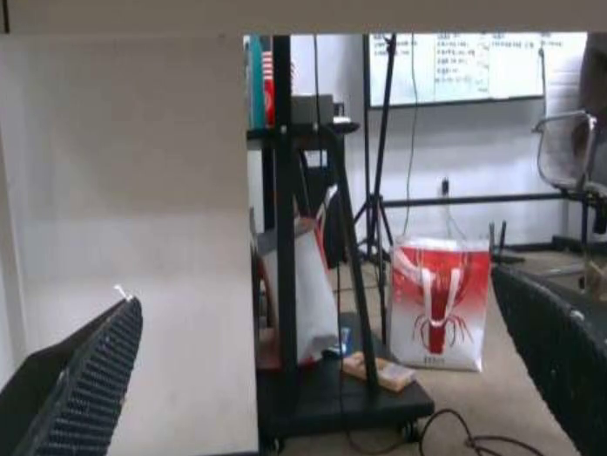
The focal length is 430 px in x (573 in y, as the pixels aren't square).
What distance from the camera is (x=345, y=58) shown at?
2.735m

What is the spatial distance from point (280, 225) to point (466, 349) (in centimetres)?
73.8

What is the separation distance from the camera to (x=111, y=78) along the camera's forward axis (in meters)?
0.754

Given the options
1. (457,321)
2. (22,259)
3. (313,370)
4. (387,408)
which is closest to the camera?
(22,259)

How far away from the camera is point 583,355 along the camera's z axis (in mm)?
86

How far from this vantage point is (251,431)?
855 millimetres

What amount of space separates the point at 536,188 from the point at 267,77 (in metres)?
2.774

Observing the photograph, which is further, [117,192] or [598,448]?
[117,192]

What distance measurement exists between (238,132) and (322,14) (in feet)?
0.743

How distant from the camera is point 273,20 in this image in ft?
2.219

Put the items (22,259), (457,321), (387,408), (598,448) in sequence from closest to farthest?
(598,448), (22,259), (387,408), (457,321)

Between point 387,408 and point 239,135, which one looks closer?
point 239,135

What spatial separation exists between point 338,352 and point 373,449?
0.940 ft

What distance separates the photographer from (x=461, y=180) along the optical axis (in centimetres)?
308.3

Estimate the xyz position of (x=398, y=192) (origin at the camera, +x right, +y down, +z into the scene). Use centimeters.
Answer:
(66.0, -18.3, 301.3)

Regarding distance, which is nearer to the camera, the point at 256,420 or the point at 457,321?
the point at 256,420

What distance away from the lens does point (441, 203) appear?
2904 mm

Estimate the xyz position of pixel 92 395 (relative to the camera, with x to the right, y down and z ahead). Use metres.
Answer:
(-0.042, 0.025, 0.080)

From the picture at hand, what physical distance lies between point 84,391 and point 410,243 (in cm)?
135.9

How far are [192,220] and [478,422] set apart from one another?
807mm

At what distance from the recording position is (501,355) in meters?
1.475

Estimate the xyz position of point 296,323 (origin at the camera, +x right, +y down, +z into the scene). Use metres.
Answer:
(-0.018, 0.184, 1.074)

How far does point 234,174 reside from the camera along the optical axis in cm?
80.9
